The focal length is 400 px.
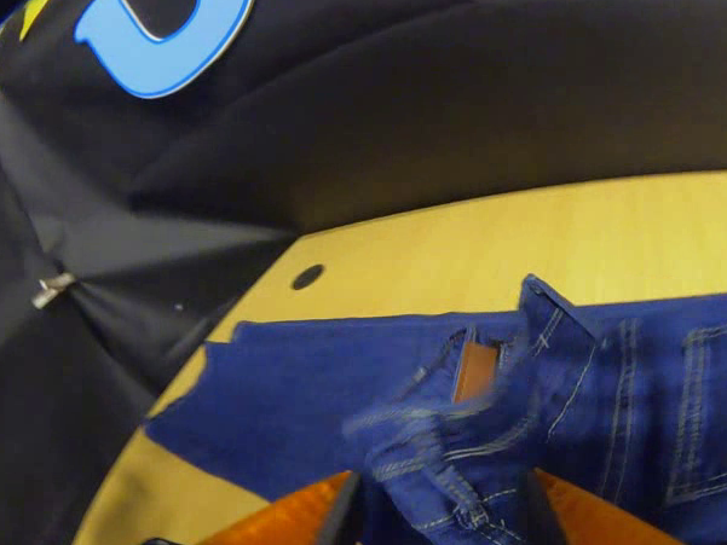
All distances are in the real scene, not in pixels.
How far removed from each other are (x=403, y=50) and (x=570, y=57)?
0.15m

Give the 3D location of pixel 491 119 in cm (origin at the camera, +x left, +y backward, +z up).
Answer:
(-11.8, -34.1, 17.6)

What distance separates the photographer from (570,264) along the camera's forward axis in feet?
0.96

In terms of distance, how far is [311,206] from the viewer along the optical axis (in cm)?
56.7

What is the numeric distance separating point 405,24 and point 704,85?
0.27m

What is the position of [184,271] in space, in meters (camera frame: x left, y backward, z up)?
(0.393, -0.786, 0.013)

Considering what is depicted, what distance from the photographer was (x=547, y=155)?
1.167 ft

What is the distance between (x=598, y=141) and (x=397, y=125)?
0.677 ft

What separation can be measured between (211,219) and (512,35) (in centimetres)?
58.1

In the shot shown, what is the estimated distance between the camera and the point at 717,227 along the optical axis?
0.23 metres

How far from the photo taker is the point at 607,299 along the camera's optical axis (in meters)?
0.24

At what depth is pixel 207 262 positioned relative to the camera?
30.29 inches

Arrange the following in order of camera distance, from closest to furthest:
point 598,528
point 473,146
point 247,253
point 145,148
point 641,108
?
point 598,528, point 641,108, point 473,146, point 145,148, point 247,253

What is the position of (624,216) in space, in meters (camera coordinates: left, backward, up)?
(-0.239, -0.300, 0.067)

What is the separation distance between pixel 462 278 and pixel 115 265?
0.81 metres

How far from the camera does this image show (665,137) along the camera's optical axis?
10.58 inches

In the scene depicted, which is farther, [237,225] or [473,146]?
[237,225]

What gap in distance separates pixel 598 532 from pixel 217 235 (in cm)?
75.6

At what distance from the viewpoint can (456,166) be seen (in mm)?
415

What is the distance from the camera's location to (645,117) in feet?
0.86

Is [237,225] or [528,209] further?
[237,225]

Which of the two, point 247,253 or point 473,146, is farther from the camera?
point 247,253

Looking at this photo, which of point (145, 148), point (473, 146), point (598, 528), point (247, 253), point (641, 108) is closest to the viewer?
point (598, 528)
